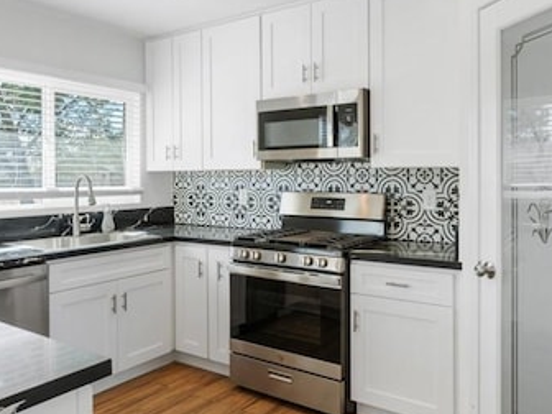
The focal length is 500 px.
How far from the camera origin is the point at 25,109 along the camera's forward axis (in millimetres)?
3090

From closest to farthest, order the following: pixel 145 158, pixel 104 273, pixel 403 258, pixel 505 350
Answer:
pixel 505 350 → pixel 403 258 → pixel 104 273 → pixel 145 158

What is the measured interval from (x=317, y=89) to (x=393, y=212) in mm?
877

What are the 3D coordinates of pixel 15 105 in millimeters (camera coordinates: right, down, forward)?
(-1629, -632, 3035)

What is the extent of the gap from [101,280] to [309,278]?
4.02 feet

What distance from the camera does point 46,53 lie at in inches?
123

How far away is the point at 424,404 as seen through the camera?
2506 mm

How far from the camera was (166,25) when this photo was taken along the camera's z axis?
11.4 feet

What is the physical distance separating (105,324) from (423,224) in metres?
1.97

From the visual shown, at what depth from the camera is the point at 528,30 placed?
1.92 metres

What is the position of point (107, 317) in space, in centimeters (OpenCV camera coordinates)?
(-101, 66, 295)

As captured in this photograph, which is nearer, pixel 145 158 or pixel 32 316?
pixel 32 316

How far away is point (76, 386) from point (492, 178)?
179 centimetres

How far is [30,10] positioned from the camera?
9.95 feet

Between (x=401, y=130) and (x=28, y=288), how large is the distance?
6.99 feet

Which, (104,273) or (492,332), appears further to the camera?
(104,273)

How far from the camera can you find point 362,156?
285cm

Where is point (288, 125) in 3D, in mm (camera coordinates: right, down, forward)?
(72, -505, 3084)

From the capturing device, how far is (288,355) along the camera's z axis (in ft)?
9.33

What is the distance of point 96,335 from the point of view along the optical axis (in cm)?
288

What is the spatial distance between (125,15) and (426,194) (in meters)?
2.25

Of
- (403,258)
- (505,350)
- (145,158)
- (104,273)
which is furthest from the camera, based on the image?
(145,158)
